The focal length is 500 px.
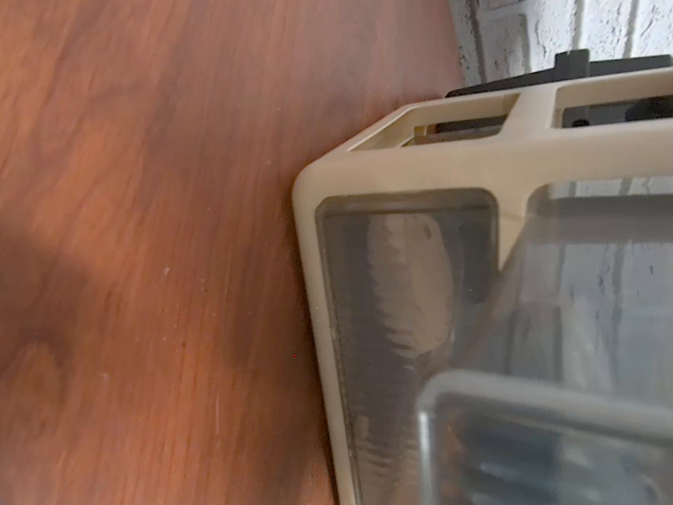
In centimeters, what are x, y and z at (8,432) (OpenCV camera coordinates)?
(-6.8, 3.5, 9.3)

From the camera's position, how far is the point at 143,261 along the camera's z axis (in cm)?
12.9

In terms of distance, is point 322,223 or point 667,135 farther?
point 322,223

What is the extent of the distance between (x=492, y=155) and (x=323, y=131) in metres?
0.09

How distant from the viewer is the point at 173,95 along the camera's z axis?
5.55 inches

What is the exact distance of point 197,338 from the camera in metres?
0.15

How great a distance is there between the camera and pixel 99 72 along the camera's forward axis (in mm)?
117

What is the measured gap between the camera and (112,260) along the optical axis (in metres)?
0.12

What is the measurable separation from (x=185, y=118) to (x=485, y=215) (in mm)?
100

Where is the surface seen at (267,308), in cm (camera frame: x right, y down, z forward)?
(-2.8, 2.1, 18.9)

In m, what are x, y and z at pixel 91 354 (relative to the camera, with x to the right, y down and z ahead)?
(-0.060, 0.023, 0.113)

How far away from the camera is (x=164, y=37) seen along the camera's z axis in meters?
0.14

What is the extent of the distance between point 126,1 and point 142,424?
0.10m

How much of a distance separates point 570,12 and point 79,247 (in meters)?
0.55

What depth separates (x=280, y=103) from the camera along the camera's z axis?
0.648 feet

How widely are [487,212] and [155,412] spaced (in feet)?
0.39

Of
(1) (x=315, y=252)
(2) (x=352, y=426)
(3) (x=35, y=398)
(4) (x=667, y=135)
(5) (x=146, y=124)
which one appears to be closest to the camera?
(3) (x=35, y=398)

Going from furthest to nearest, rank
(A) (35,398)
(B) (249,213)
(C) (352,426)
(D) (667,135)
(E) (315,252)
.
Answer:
1. (C) (352,426)
2. (E) (315,252)
3. (B) (249,213)
4. (D) (667,135)
5. (A) (35,398)

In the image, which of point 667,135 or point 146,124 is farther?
point 667,135

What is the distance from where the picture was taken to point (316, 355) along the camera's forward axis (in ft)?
0.75

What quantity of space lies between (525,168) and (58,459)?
0.15m

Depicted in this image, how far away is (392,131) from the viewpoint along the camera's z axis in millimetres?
268
